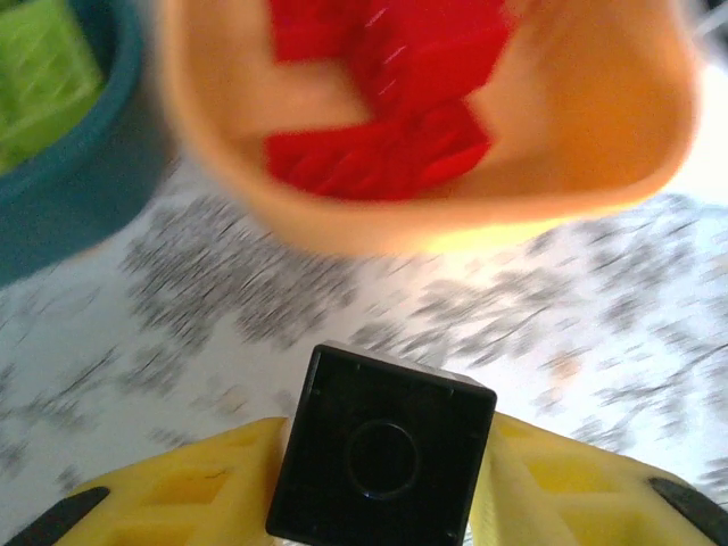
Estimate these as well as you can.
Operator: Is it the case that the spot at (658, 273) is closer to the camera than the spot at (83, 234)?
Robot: No.
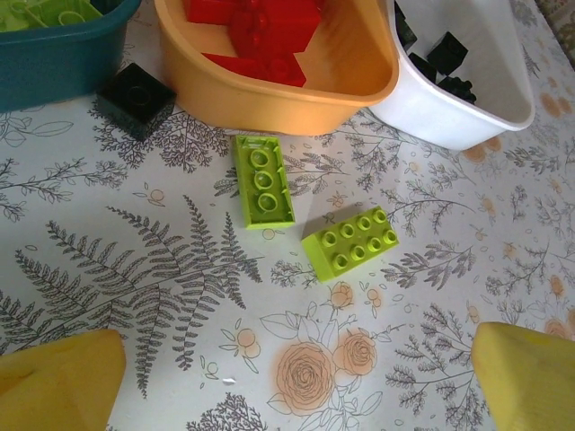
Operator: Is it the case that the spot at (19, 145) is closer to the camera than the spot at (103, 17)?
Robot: No.
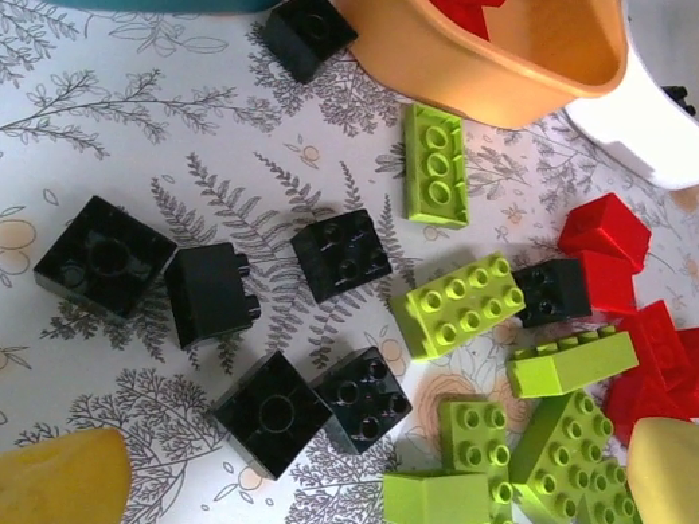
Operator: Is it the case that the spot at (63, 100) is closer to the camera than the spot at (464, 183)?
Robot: Yes.
